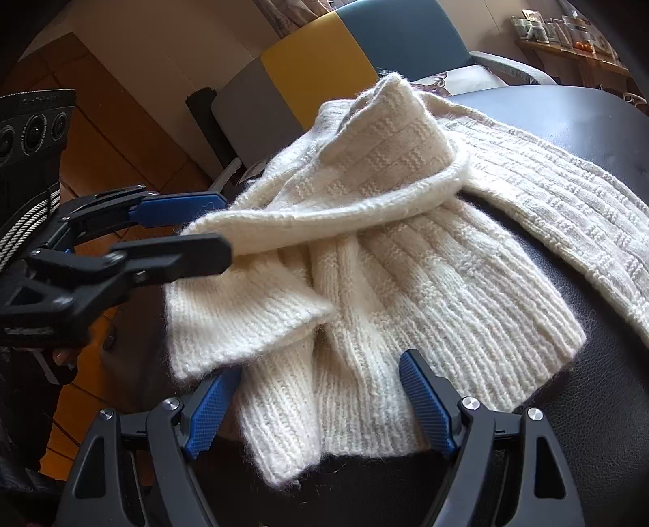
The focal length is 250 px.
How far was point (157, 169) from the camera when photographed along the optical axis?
1162 millimetres

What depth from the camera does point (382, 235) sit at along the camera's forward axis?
13.9 centimetres

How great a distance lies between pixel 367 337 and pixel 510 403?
0.076m

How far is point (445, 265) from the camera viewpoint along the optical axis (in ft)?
0.388

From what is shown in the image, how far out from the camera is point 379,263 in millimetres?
138

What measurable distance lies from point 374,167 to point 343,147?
23mm

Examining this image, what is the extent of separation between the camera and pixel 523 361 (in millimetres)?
77

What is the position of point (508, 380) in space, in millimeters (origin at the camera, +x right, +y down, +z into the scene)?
(81, 42, 78)

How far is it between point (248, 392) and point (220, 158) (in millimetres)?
1308

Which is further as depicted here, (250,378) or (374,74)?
(374,74)

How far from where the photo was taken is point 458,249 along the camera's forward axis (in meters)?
0.118

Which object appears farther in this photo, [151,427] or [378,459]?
[378,459]

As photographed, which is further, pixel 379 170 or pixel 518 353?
pixel 379 170

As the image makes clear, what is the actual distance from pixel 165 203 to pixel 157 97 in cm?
161.6

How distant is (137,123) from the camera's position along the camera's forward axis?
39.31 inches

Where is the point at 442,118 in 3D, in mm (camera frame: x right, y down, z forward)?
(135, -179, 205)

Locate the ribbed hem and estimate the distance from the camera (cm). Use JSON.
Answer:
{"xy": [466, 316], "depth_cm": 10.1}

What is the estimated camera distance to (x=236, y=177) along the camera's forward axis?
3.456 feet
